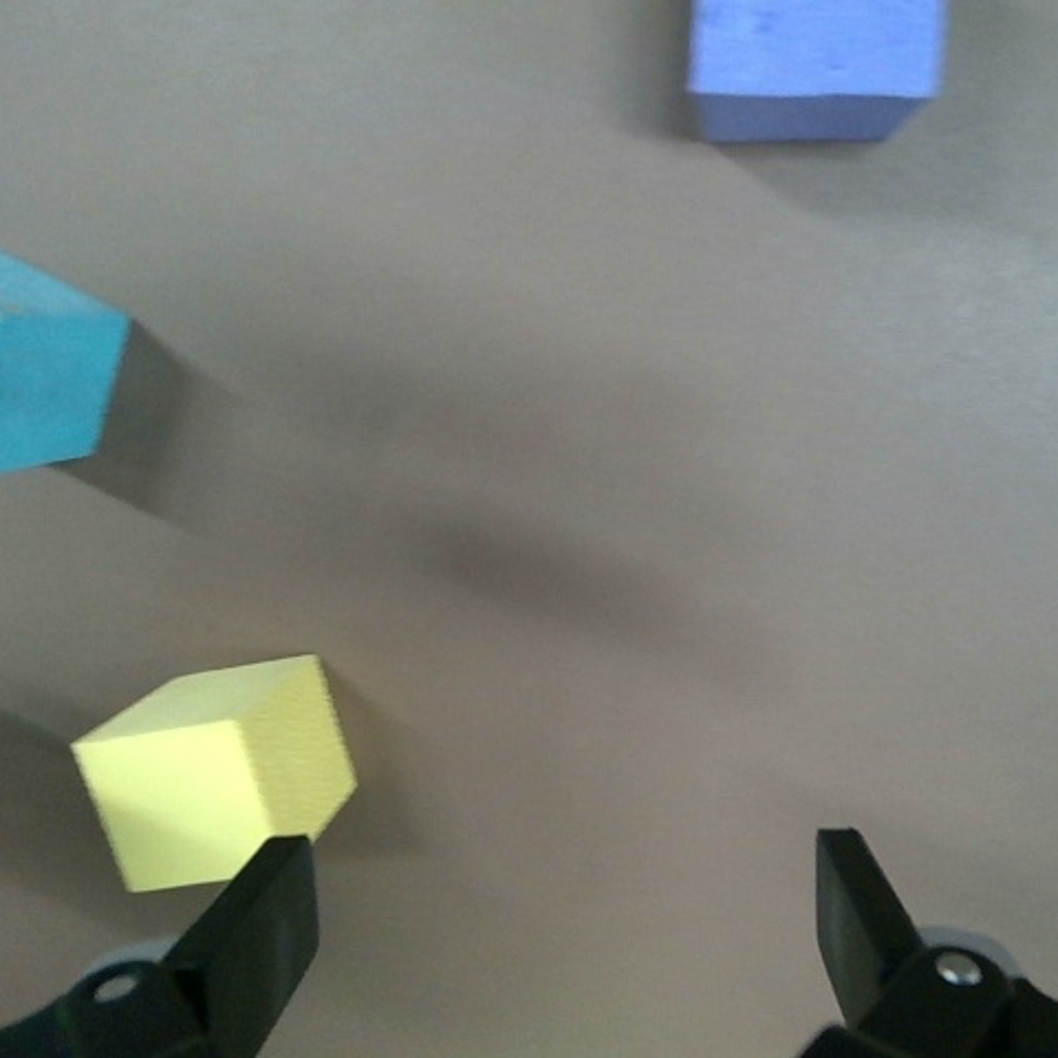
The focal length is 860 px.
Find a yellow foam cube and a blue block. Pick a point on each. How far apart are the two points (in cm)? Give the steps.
Yellow foam cube: at (225, 761), depth ≈ 28.3 cm
Blue block: at (18, 351), depth ≈ 27.5 cm
Difference across the image ≈ 15.0 cm
Depth difference = 28.3 - 27.5 = 0.8 cm
Total distance = √(difference across the image² + depth difference²) = √(15.0² + 0.8²) = 15.0 cm
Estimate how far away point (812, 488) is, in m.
0.30
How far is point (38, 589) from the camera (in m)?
0.35
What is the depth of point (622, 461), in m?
0.30
